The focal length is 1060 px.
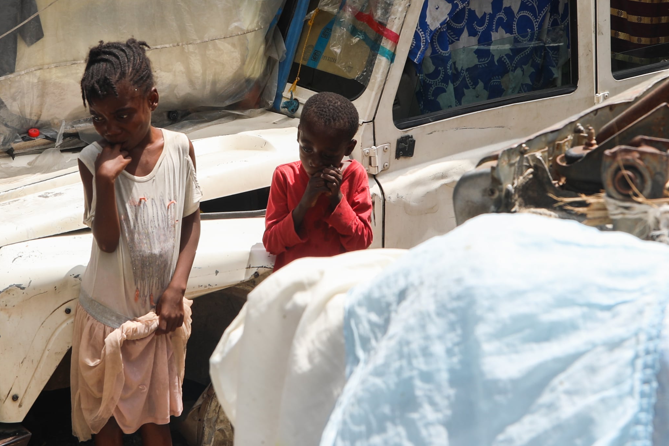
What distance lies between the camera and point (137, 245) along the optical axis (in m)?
3.25

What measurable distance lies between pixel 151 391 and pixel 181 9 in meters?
1.44

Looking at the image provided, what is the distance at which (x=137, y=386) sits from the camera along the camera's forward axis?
337 centimetres

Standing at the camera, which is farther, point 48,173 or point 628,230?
point 48,173

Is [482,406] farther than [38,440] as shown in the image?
No

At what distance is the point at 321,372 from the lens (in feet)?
6.13

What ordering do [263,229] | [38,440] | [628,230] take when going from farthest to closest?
[38,440]
[263,229]
[628,230]

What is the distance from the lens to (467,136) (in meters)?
4.02

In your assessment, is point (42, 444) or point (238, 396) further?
point (42, 444)

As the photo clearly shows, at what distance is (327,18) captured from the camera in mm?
4006

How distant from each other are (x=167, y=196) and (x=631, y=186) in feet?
4.84

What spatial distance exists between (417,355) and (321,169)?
5.33ft

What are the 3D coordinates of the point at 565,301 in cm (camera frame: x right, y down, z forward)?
(33, 11, 157)

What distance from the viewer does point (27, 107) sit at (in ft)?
12.6

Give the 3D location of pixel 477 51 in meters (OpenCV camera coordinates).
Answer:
(0.55, -0.66, 4.07)

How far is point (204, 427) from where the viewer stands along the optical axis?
12.9 ft

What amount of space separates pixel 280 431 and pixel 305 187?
148 centimetres

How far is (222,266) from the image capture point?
3.53m

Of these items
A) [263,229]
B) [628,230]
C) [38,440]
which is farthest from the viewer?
[38,440]

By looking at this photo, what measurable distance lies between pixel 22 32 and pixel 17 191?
607mm

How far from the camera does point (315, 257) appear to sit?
7.69 feet

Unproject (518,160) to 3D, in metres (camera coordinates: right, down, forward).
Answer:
(0.47, -0.16, 2.76)

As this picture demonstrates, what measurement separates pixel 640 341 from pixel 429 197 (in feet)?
7.90
